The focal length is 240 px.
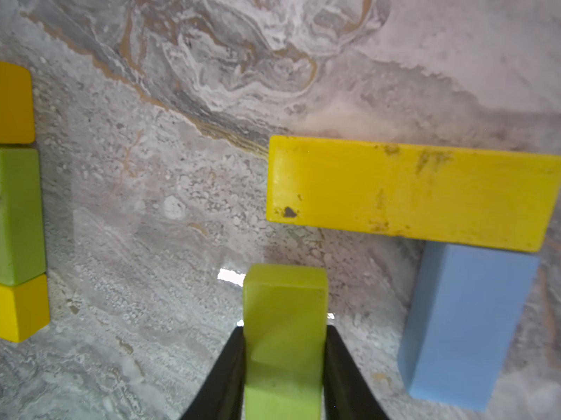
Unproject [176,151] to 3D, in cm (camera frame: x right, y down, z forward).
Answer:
(-4.4, -2.3, 10.0)

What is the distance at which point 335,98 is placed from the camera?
0.086m

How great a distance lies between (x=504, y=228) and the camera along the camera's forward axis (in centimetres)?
7.5

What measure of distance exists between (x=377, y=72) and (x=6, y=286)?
18.4 cm

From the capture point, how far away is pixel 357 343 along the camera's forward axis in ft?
0.356

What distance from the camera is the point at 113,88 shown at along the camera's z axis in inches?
3.86

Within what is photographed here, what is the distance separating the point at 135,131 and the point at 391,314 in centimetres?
13.3

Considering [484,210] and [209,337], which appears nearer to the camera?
[484,210]

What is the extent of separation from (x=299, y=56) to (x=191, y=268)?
0.096m

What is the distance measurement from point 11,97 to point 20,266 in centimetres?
7.1

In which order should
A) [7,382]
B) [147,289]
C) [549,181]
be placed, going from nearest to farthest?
[549,181] → [147,289] → [7,382]

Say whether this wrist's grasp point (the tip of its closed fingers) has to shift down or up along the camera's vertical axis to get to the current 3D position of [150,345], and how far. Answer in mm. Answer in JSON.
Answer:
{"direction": "down", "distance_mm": 19}

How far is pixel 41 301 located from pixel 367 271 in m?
0.168

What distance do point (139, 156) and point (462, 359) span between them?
0.488 ft

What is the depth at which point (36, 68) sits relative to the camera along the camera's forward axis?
0.101m

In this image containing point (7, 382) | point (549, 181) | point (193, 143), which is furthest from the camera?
point (7, 382)

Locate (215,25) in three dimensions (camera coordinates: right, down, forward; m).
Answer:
(-0.024, -0.064, 0.087)

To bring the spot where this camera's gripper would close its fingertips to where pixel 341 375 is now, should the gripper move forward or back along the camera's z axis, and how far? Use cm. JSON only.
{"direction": "back", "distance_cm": 2.6}

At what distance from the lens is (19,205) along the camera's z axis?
107mm

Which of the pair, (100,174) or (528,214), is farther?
(100,174)

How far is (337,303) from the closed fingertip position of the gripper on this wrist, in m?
0.028

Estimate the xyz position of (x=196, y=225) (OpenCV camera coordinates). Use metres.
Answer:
(-0.038, 0.006, 0.107)

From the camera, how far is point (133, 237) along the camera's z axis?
11.4 centimetres

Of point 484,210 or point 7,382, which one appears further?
point 7,382

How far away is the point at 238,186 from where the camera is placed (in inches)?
3.92

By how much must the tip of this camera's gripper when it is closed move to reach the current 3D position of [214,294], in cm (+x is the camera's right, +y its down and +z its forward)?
(-3.3, -1.1, 1.8)

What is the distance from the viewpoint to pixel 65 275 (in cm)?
12.5
